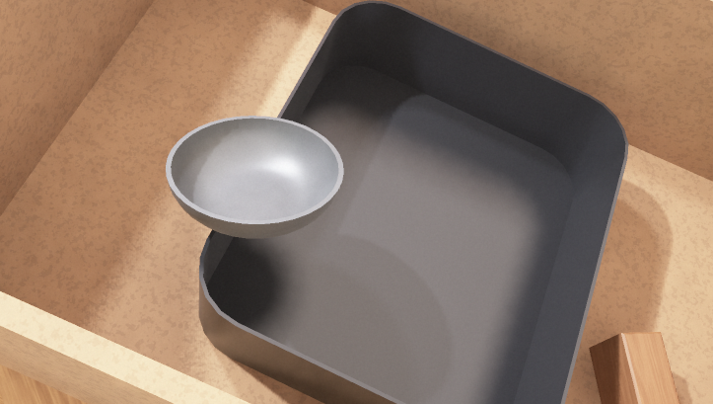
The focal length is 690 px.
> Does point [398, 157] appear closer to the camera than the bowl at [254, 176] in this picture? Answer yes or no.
no
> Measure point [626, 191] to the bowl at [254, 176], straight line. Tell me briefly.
Around 34.5cm.
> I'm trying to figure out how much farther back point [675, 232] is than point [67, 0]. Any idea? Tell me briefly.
Around 15.2cm deeper.
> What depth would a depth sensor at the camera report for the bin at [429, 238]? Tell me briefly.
About 54.8cm.
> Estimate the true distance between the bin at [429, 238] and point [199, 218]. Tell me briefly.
roughly 22.3cm
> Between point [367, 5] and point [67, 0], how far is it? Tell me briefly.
21.8cm
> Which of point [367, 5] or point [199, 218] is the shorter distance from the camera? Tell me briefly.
Point [199, 218], it seems.
